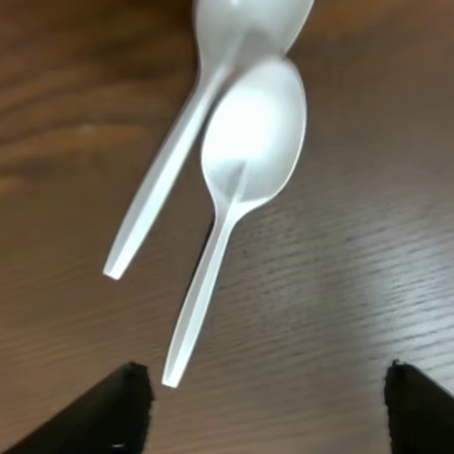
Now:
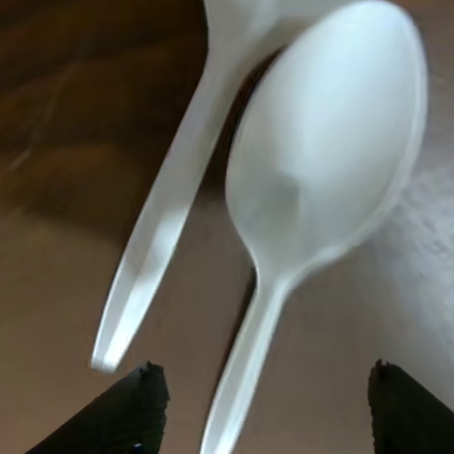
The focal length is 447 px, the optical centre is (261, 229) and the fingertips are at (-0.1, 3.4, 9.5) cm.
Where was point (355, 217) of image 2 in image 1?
[274, 185]
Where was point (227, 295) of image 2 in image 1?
[195, 232]
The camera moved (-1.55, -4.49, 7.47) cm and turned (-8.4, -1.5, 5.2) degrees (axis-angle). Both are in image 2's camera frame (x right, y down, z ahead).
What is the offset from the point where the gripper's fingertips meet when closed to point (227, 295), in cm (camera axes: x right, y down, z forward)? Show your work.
Match in image 1: (195, 232)
Lens distortion: small
Corrected for the turn = (195, 232) rotated by (8.4, 1.5, -5.2) degrees = (204, 172)
Disparity in y = 172 - 295 = -123 px
Pixels from centre = 172 - 229 = -57 px
Depth = (focal length * move down - pixels from centre * move ahead) / disparity = (447 * (-4.49) - (-57) * 7.47) / (-123) = (-2007.03 - (-425.79)) / (-123) = -1581.24 / (-123) = 12.9 cm
Right of the camera = (x - centre x) * depth / focal length = (227 - 261) * 12.9 / 447 = -1.0 cm
Down from the camera = (y - centre y) * depth / focal length = (295 - 229) * 12.9 / 447 = 1.9 cm
From the fingertips = (right, down, depth) - fingertips = (-1.0, 1.9, 12.9) - (-0.1, 3.4, 9.5) = (-0.9, -1.5, 3.4) cm
Would closing now pinch that exact spot? no
